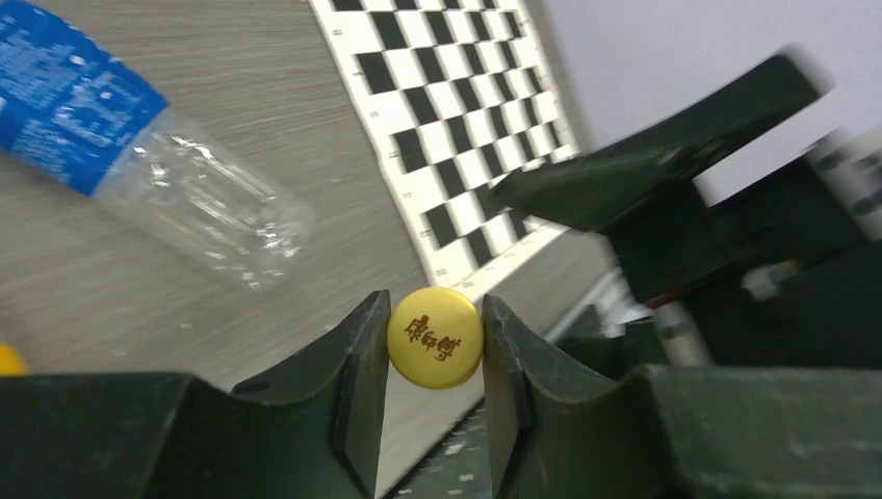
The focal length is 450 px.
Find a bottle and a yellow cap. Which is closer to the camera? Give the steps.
Bottle: pixel (89, 125), depth ~ 19.8 cm
Yellow cap: pixel (436, 327), depth ~ 12.9 cm
Depths: 12.9 < 19.8
Answer: yellow cap
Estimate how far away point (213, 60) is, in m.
0.301
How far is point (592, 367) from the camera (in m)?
0.466
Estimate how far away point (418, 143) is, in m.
0.417
